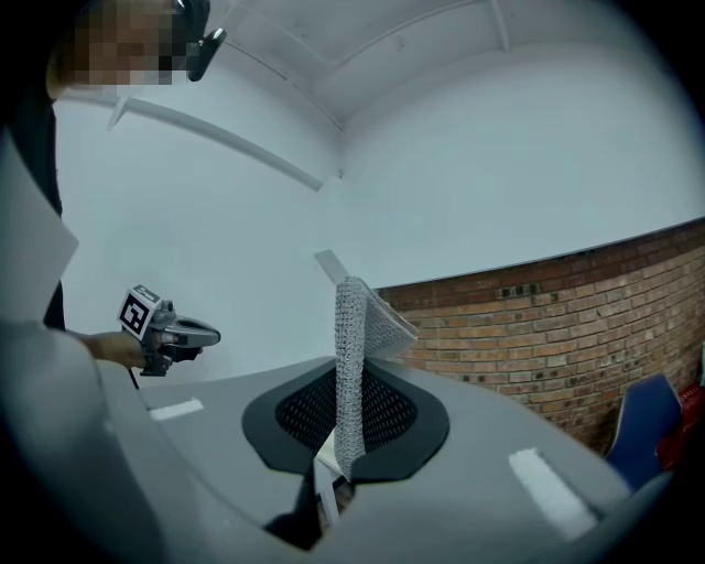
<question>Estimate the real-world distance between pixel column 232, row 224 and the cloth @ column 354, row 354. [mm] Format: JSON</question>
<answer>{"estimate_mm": 813}</answer>
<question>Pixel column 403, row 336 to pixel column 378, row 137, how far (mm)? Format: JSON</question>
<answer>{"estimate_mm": 1424}</answer>
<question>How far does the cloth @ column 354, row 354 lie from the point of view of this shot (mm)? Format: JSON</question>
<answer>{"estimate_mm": 82}</answer>
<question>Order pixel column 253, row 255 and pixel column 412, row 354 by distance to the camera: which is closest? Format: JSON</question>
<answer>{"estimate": "pixel column 253, row 255"}</answer>
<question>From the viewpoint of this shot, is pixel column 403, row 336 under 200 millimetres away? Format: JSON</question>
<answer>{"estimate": true}</answer>
